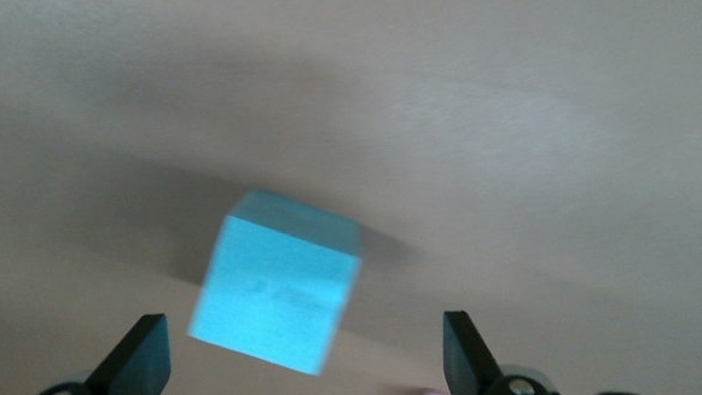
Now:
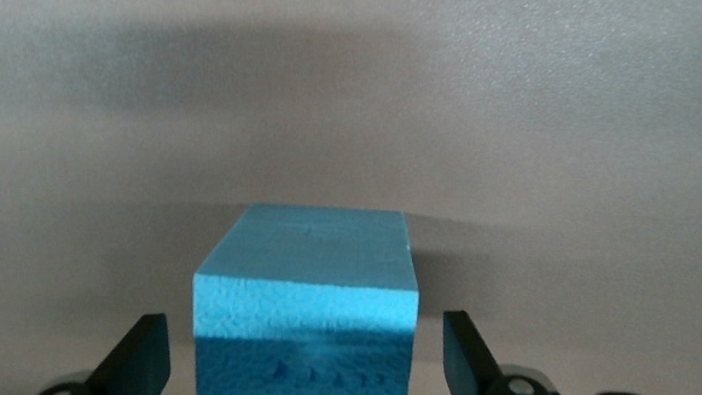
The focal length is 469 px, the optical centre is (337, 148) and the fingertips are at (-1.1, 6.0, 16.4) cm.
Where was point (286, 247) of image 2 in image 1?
[280, 217]
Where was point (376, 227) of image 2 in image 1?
[337, 223]
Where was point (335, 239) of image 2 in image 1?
[311, 221]
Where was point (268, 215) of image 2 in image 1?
[266, 197]
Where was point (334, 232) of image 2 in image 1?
[310, 218]
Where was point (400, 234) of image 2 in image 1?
[353, 228]
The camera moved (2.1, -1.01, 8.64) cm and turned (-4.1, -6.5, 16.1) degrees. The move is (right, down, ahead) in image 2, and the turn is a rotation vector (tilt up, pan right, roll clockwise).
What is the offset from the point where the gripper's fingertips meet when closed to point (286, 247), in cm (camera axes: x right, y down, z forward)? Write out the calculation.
In image 1: (280, 217)
Lens distortion: small
With the camera's turn undone = (280, 217) rotated by (4.1, 6.5, -16.1) degrees = (349, 189)
Disparity in x = 349 - 286 = 63 px
Pixels from centre = 349 - 337 = 12 px
Depth = (focal length * move right - pixels from centre * move ahead) / disparity = (469 * 2.1 - 12 * 8.64) / 63 = (984.9 - 103.68) / 63 = 881.22 / 63 = 14.0 cm
Right of the camera = (x - centre x) * depth / focal length = (286 - 337) * 14.0 / 469 = -1.5 cm
Down from the camera = (y - centre y) * depth / focal length = (247 - 148) * 14.0 / 469 = 3.0 cm
From the fingertips = (right, down, depth) - fingertips = (-1.5, 3.0, 14.0) - (-1.1, 6.0, 16.4) = (-0.4, -3.0, -2.4) cm
Would the fingertips close on that exact spot? no
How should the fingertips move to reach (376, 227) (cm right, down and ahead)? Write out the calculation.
In image 1: (337, 223)
Lens distortion: small
With the camera's turn undone = (337, 223) rotated by (4.1, 6.5, -16.1) degrees = (406, 179)
Disparity in y = 179 - 227 = -48 px
Pixels from centre = 179 - 148 = 31 px
Depth = (focal length * move down - pixels from centre * move ahead) / disparity = (469 * (-1.01) - 31 * 8.64) / (-48) = (-473.69 - 267.84) / (-48) = -741.53 / (-48) = 15.4 cm
Right of the camera = (x - centre x) * depth / focal length = (376 - 337) * 15.4 / 469 = 1.3 cm
Down from the camera = (y - centre y) * depth / focal length = (227 - 148) * 15.4 / 469 = 2.6 cm
From the fingertips = (right, down, depth) - fingertips = (1.3, 2.6, 15.4) - (-1.1, 6.0, 16.4) = (2.4, -3.4, -1.0) cm
Would the fingertips close on that exact spot? no
